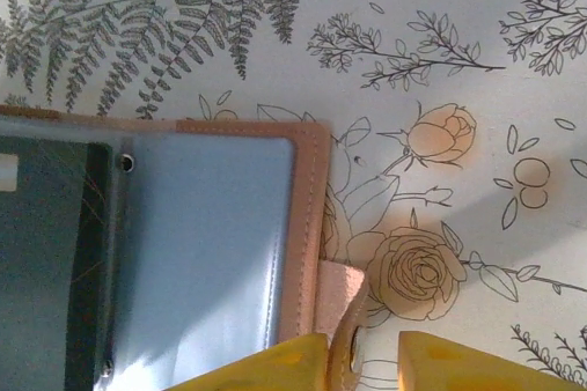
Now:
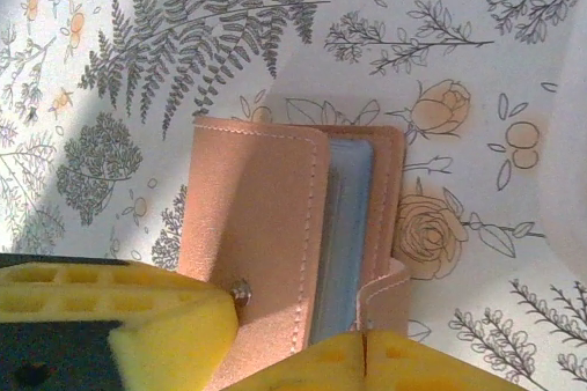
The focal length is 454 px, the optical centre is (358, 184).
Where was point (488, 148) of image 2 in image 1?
[493, 183]
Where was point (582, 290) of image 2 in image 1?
out of view
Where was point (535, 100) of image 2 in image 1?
[547, 136]
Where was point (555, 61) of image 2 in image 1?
[570, 97]
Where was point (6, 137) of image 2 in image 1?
out of view
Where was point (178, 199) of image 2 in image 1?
hidden
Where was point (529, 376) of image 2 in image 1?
out of view
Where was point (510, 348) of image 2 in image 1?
out of view
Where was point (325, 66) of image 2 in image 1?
[307, 72]
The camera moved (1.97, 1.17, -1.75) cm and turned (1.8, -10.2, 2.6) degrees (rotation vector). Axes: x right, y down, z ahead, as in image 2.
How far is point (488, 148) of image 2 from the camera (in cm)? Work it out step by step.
Same point in image 1: (493, 183)
Lens distortion: small
Without the rotation = (493, 183) rotated by (-1.8, 10.2, -2.6) degrees = (587, 189)
Parallax in x = 587 - 488 = 99 px
Pixels from centre = 587 - 358 = 229 px
Depth = (focal length * move right - pixels from centre * move ahead) / parallax = (454 * 1.97 - 229 * (-1.75)) / 99 = (894.38 - (-400.75)) / 99 = 1295.13 / 99 = 13.1 cm
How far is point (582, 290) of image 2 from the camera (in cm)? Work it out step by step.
Same point in image 1: out of view, so can't triangulate
Depth by eye ≈ 11.6 cm
